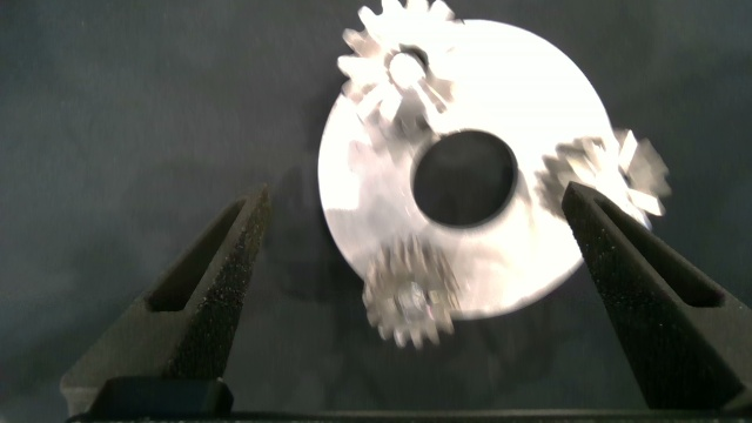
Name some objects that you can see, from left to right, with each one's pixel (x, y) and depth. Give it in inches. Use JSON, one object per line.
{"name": "silver metal gear", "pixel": [400, 68], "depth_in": 5.4}
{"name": "silver metal gear", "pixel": [410, 288], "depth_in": 6.8}
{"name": "silver metal disc", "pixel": [511, 84], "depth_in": 6.5}
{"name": "silver metal gear", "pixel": [630, 172], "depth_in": 5.8}

